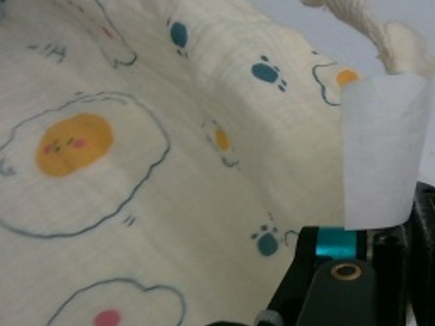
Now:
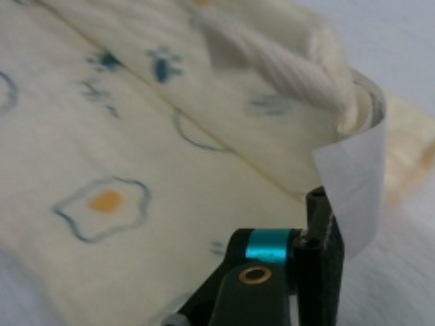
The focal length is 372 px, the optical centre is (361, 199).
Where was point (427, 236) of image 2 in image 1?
out of view
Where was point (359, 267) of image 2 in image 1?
out of view
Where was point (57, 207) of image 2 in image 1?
out of view
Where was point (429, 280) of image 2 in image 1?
out of view
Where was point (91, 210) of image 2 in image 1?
out of view
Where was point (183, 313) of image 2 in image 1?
on the gripper
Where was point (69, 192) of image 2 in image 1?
out of view
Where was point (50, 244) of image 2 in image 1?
out of view
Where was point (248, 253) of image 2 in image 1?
on the gripper
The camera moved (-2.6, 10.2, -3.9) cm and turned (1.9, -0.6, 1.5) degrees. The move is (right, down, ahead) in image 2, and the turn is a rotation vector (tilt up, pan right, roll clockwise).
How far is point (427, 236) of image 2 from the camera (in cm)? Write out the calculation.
In image 1: out of view, so can't triangulate
Depth by eye ≈ 14.6 cm
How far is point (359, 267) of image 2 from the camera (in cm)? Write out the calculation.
In image 1: out of view, so can't triangulate
Depth by eye ≈ 13.5 cm
